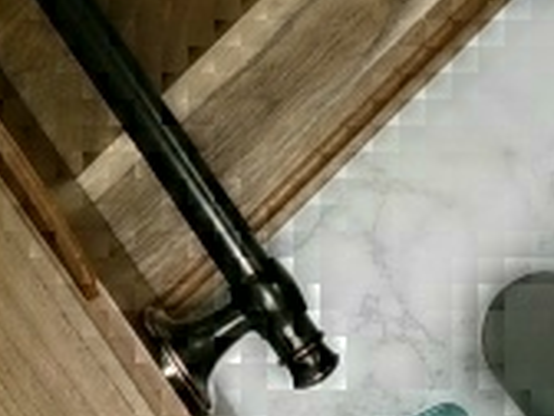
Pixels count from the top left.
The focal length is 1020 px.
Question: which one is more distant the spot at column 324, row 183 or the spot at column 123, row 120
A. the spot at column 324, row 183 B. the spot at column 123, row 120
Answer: A

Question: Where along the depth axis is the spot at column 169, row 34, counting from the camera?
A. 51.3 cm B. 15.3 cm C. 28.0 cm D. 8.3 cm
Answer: A

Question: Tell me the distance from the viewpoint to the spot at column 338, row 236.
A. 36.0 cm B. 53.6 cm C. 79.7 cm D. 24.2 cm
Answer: B

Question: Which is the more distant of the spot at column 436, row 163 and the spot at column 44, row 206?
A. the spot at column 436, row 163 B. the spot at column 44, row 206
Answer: A

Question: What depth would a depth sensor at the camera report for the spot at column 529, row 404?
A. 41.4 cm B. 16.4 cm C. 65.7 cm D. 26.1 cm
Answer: A

